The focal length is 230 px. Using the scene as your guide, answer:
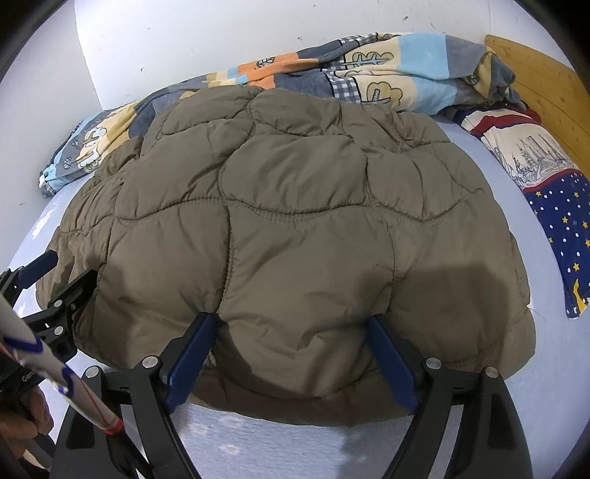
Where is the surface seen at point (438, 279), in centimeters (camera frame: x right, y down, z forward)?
(8.5, 1.4, 11.3)

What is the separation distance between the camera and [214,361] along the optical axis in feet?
0.355

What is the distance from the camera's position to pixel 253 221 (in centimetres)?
12.2

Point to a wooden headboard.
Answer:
[546, 74]

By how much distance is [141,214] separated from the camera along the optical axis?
123 mm

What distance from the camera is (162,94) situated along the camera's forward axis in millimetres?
414

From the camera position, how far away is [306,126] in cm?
17.9

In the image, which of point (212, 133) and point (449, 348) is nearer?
point (449, 348)

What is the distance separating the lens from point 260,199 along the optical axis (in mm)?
125

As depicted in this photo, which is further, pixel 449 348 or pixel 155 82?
pixel 155 82

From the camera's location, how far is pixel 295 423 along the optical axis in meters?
0.097

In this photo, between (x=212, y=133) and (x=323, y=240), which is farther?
(x=212, y=133)

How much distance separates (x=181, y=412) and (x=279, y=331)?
0.132 m

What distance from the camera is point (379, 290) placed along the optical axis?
11.5 centimetres

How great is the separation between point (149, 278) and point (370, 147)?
0.188 metres

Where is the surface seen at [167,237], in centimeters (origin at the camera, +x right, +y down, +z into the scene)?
(-7.1, -1.0, 11.6)

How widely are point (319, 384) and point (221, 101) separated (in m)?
0.235

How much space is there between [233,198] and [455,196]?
0.523ft
